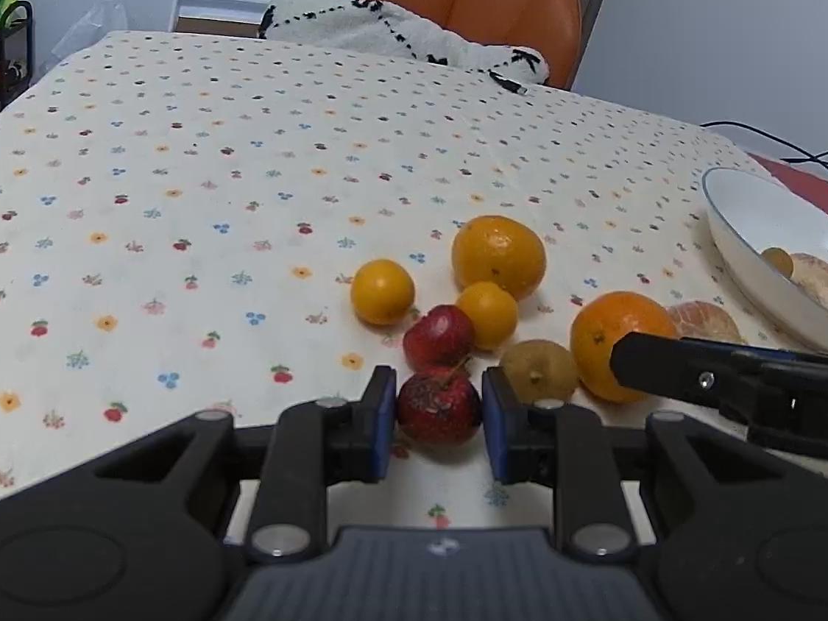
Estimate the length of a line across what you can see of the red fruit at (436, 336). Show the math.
True span ≈ 2.4 cm
Edge pixels: (403, 340), (473, 333)
Span in pixels = sqrt((473 - 403)^2 + (340 - 333)^2) = 70 px
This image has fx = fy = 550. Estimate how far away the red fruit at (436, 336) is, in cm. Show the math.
Distance = focal length * true span / span in pixels = 550 * 2.4 / 70 = 18.9 cm
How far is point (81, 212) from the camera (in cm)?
20.3
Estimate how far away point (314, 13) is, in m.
0.784
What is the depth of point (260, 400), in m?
0.159
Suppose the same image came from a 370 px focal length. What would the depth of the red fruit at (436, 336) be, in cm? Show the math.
Distance = focal length * true span / span in pixels = 370 * 2.4 / 70 = 12.7 cm
